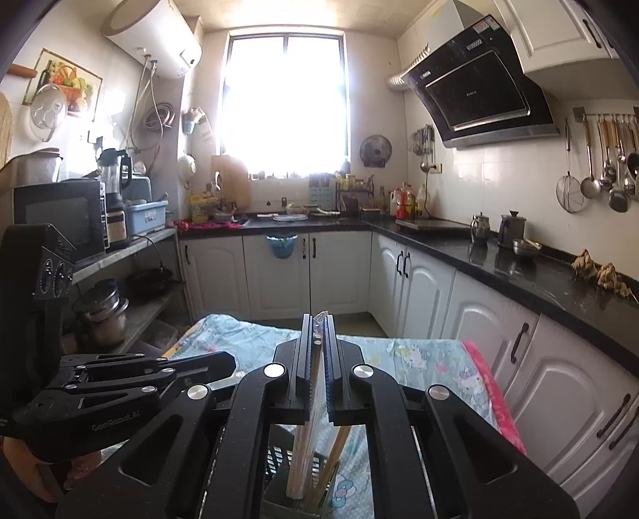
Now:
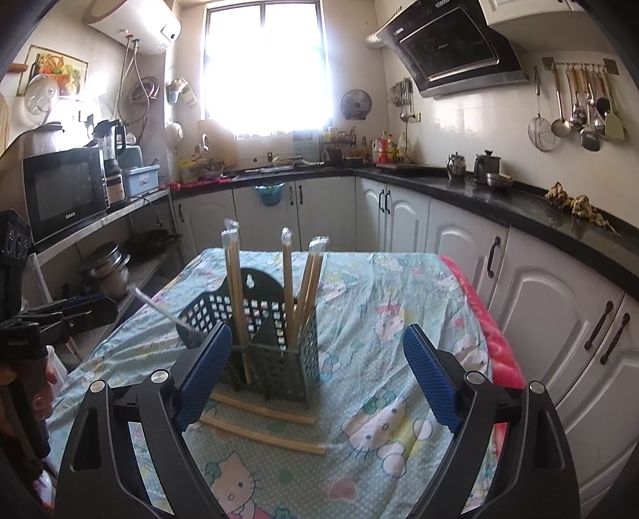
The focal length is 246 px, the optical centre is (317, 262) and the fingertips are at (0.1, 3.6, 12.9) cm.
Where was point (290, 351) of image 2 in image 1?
[308, 514]
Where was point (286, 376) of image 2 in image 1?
out of view
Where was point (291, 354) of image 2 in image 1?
[309, 517]
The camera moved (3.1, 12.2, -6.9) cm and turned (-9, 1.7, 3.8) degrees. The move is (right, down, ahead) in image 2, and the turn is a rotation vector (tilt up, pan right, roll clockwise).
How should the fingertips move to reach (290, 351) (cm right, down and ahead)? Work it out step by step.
Same point in image 1: (308, 514)
Lens distortion: too large to triangulate
Depth by eye ≈ 24.2 cm
Right of the camera ≈ -2.9 cm
Down from the camera ≈ 9.2 cm
From the fingertips = (right, down, depth) − fingertips = (-2.9, 9.2, 24.2) − (0.1, 3.6, 12.9) = (-3.0, 5.6, 11.3) cm
Between the fingers? no
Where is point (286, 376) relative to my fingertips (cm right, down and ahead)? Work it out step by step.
Same point in image 1: out of view, so can't triangulate
Depth by eye ≈ 26.4 cm
Right of the camera ≈ -3.6 cm
Down from the camera ≈ 13.4 cm
From the fingertips = (right, down, depth) − fingertips = (-3.6, 13.4, 26.4) − (0.1, 3.6, 12.9) = (-3.7, 9.8, 13.5) cm
Between the fingers? no
